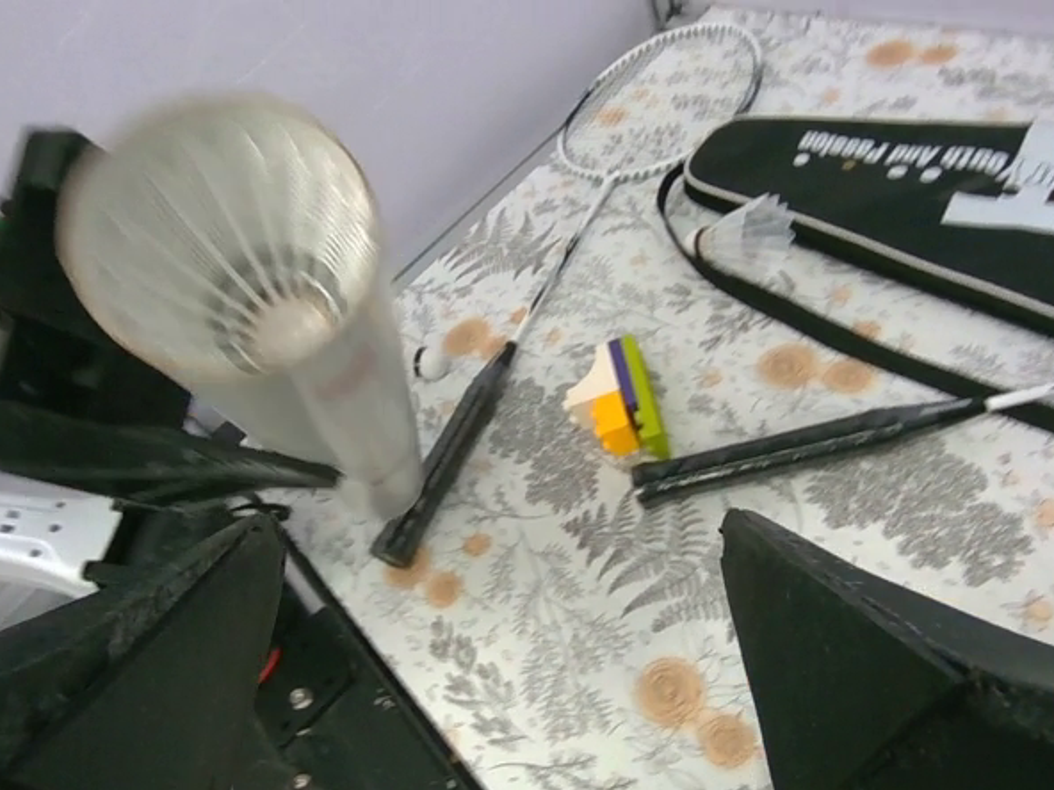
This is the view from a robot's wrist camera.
> Which image half, left or right, should the arm drop a lid in so it is on the other side from the shuttlecock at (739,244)?
Left
> Would the shuttlecock sit on the right once the photo is rotated through 180 degrees?
No
